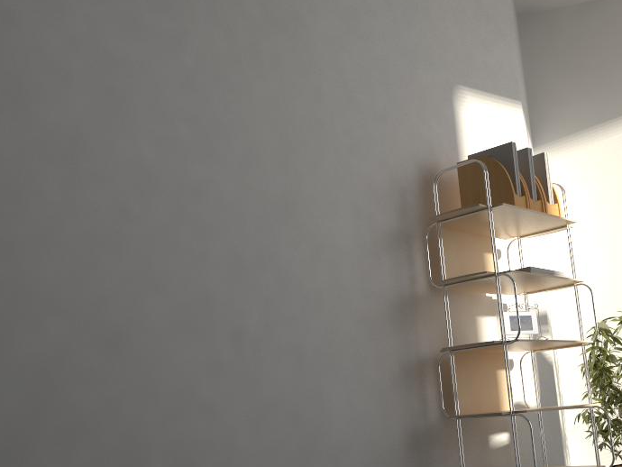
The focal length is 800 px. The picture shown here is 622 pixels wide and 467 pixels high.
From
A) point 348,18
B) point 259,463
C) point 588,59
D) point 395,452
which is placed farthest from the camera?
point 588,59

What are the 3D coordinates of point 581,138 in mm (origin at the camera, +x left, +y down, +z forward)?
(-1589, -559, 4645)

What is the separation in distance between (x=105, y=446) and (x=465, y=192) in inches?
69.2

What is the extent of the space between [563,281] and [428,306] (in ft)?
1.83

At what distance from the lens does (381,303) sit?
2938 millimetres

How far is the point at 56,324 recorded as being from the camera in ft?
6.74

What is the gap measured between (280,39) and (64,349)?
1.37 m

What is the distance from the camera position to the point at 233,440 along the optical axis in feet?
7.70

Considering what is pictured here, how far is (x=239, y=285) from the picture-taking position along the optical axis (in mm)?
2491

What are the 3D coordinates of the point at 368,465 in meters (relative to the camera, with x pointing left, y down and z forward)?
(-0.20, 0.80, 2.71)

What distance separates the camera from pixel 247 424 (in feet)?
7.86

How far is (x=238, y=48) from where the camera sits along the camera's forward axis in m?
2.71

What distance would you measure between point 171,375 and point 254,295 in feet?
1.32

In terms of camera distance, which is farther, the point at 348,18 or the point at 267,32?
the point at 348,18

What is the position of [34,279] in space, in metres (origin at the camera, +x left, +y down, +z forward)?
(0.69, 0.12, 2.04)

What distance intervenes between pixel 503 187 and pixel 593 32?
2.17 metres

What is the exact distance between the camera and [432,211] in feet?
10.7

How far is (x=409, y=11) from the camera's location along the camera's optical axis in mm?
3462

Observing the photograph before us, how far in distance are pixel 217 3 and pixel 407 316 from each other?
4.30ft

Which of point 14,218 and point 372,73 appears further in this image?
point 372,73

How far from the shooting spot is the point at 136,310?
2222 millimetres

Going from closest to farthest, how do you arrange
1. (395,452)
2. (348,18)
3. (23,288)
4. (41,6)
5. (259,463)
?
(23,288)
(41,6)
(259,463)
(395,452)
(348,18)

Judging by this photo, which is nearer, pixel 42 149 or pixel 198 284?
pixel 42 149
